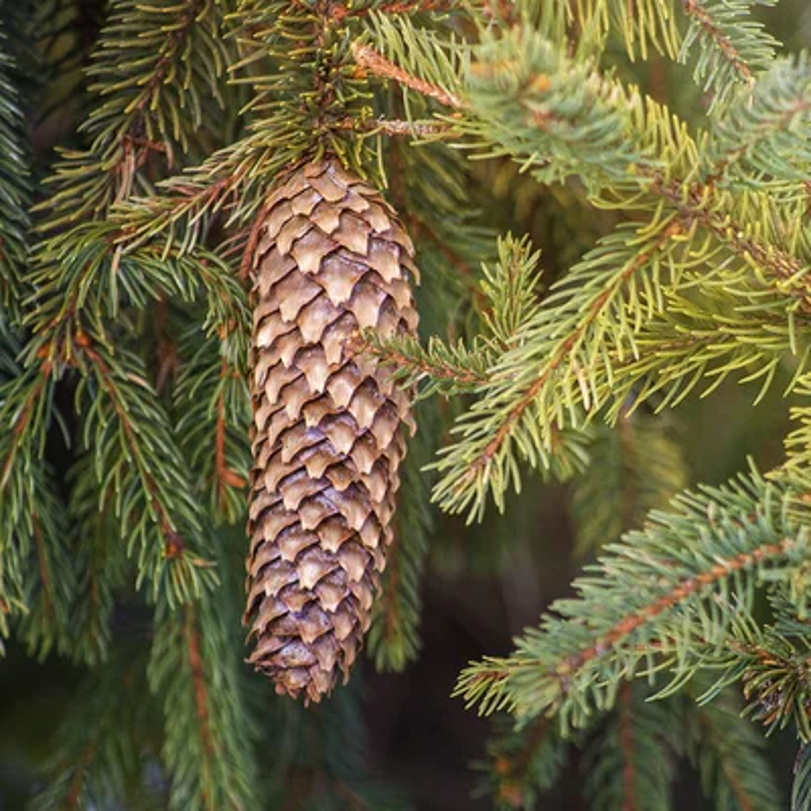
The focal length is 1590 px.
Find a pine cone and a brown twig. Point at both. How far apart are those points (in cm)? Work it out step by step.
Pine cone: at (323, 420), depth ≈ 37.5 cm
Brown twig: at (402, 76), depth ≈ 35.7 cm
Offset in the image plane ≈ 8.0 cm
Depth offset = 37.5 − 35.7 = 1.8 cm
Total distance = √(offset in the image plane² + depth offset²) = √(8.0² + 1.8²) = 8.2 cm
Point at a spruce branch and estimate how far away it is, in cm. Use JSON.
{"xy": [550, 372], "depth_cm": 35.3}
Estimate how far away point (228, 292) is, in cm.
40.3
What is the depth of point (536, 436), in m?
0.351
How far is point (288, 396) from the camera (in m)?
0.376
